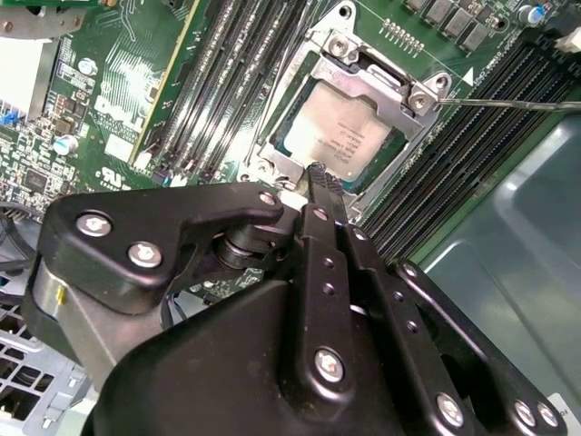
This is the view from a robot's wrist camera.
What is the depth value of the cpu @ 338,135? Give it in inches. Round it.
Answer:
It's 7 in away.
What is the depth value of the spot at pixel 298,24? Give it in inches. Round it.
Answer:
It's 6 in away.
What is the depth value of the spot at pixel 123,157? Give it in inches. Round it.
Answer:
It's 8 in away.
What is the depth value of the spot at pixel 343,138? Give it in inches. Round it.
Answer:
It's 7 in away.
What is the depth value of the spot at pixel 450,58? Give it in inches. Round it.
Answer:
It's 6 in away.
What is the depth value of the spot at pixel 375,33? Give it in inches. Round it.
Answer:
It's 6 in away.
